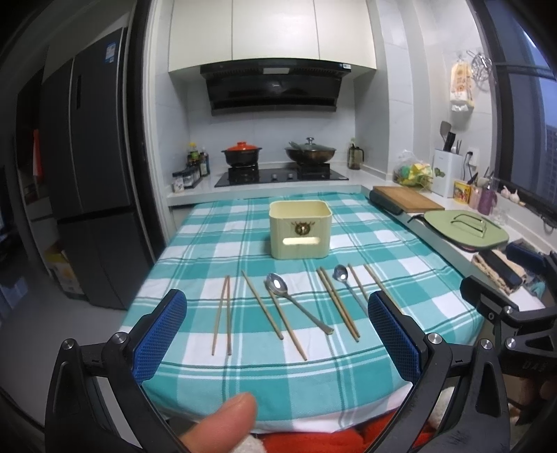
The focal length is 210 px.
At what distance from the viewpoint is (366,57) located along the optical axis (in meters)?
0.919

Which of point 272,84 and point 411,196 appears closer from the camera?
point 411,196

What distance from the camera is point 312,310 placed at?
408mm

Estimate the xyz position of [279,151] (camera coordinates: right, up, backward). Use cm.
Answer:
(2.0, 58.5, -152.3)

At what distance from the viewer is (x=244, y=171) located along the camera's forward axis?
49.24 inches

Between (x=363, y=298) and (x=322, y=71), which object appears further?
(x=322, y=71)

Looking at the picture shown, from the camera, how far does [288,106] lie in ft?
4.501

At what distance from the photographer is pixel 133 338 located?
6.2 cm

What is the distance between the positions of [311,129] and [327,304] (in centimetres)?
138.9

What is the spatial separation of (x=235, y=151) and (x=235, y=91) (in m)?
0.435

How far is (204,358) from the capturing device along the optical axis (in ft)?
0.996

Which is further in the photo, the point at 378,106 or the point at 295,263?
the point at 378,106

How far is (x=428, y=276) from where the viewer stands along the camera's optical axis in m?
0.458

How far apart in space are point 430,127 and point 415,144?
177 millimetres

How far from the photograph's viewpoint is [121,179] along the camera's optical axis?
0.874 meters

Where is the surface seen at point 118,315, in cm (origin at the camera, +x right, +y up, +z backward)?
(-120.4, -64.6, -121.5)

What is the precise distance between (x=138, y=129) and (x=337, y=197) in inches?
40.93

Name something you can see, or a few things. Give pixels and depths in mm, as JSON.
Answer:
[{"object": "cream plastic utensil box", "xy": [300, 231], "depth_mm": 539}, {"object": "larger", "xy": [296, 305], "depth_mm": 423}]
